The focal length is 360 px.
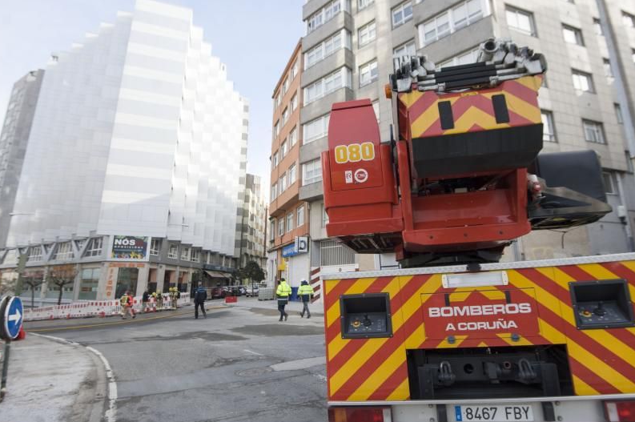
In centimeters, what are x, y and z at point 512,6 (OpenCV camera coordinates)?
(1025, -1074, 1784)

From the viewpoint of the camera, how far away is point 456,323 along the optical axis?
2658mm

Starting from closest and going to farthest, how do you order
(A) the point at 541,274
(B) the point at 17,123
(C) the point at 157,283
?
(A) the point at 541,274, (C) the point at 157,283, (B) the point at 17,123

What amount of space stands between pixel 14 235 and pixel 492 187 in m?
62.9

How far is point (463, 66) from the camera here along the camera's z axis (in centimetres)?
288

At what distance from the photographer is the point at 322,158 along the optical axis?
3583mm

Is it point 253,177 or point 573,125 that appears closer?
point 573,125

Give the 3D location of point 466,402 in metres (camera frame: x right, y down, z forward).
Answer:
(1.03, 1.32, 2.45)

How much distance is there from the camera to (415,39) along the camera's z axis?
19279mm

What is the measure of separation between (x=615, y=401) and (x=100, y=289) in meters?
40.7

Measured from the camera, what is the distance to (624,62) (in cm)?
2238

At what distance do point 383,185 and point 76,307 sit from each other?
986 inches

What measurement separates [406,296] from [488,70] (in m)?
1.94

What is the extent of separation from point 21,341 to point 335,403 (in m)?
12.8

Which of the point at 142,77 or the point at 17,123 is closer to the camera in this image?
the point at 142,77

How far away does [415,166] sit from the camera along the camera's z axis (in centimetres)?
285

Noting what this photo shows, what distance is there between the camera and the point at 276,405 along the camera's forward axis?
14.9 ft

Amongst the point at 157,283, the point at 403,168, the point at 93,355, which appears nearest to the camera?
the point at 403,168

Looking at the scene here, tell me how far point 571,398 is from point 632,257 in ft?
3.61

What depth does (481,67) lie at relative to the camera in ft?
9.31

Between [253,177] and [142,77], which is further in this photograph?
[253,177]

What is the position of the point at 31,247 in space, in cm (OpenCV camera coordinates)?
(-3517, 447, 4673)

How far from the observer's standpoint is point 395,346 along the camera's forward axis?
2.73m
